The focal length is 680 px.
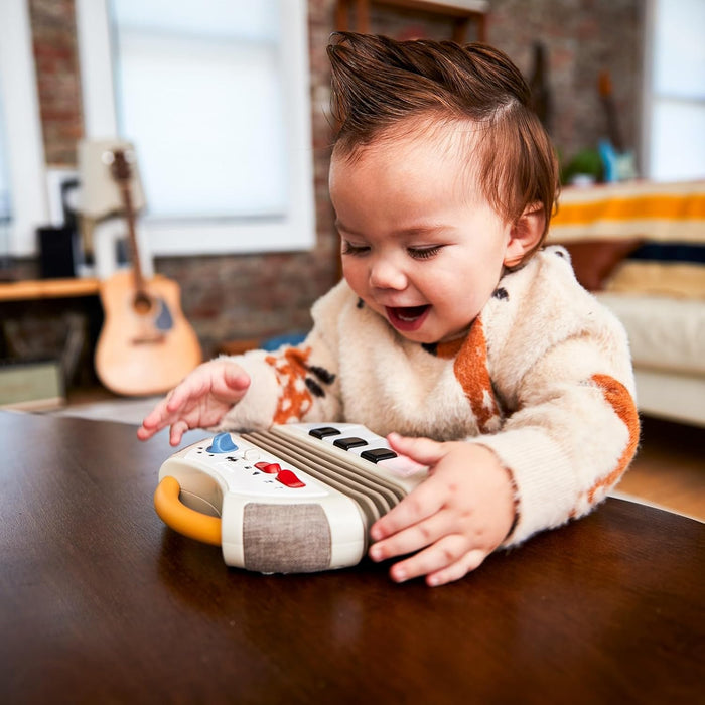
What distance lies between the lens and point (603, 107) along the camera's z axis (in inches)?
182

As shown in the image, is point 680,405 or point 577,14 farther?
point 577,14

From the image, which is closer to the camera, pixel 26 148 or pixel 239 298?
pixel 26 148

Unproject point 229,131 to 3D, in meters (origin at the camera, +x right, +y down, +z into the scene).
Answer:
(-0.59, -1.06, 3.25)

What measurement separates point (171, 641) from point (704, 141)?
219 inches

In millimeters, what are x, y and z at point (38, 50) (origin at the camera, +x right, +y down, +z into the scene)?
(-1267, -1218, 2734)

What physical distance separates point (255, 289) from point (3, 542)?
2.96 meters

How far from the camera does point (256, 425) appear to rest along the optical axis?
764 mm

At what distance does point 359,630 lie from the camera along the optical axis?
0.36 meters

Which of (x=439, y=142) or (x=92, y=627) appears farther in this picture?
(x=439, y=142)

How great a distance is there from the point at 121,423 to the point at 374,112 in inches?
20.4

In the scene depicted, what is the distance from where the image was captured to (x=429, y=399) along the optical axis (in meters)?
0.72

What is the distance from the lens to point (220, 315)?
335cm

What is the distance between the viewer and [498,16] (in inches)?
155

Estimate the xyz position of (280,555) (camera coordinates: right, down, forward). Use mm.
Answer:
(-44, 125, 417)

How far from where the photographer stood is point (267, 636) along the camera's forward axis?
1.17 feet

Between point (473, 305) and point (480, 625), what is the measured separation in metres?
0.38

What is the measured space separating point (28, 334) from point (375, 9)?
234 cm

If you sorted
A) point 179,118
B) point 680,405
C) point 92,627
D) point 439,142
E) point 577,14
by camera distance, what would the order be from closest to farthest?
point 92,627
point 439,142
point 680,405
point 179,118
point 577,14

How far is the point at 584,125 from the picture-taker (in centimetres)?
454

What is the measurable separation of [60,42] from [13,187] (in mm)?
629

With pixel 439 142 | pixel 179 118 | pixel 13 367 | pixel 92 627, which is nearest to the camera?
pixel 92 627

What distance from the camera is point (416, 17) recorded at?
366cm
